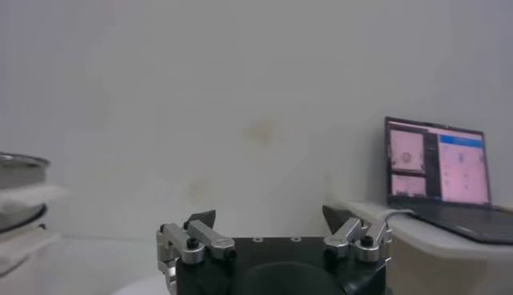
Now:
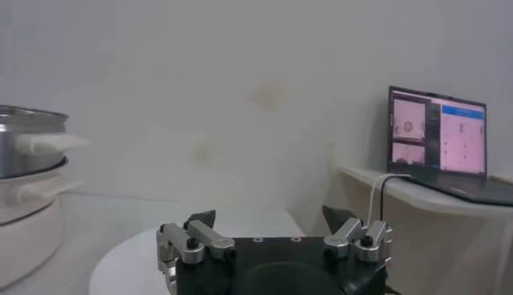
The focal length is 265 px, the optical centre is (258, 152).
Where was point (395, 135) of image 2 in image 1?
[394, 167]
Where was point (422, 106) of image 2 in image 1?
[420, 136]
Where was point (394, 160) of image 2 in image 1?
[394, 193]
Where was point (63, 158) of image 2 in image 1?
[41, 209]
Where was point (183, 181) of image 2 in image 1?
[176, 220]
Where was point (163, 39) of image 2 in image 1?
[155, 77]
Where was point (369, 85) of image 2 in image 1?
[364, 116]
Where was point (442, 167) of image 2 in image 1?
[444, 199]
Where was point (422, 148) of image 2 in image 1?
[423, 179]
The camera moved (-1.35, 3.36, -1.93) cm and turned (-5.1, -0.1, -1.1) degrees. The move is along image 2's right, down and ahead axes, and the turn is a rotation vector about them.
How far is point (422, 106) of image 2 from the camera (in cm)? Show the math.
In image 1: (420, 136)
Lens distortion: small
Without the rotation = (420, 136) rotated by (5.1, 0.1, 1.1) degrees = (423, 115)
Disparity in y = 115 − 106 = 9 px, too small to triangulate
Depth ≈ 81.3 cm
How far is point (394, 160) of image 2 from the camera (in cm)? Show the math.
In image 1: (394, 193)
Lens distortion: small
Without the rotation = (394, 193) rotated by (5.1, 0.1, 1.1) degrees = (393, 172)
Disparity in y = 172 − 160 = 12 px
Pixels from centre = 172 − 152 = 20 px
Depth = (focal length × move down − pixels from centre × move ahead) ÷ disparity = (265 × 3.36 − 20 × (-1.93)) ÷ 12 = (890.4 − (-38.6)) ÷ 12 = 929 ÷ 12 = 77.4 cm
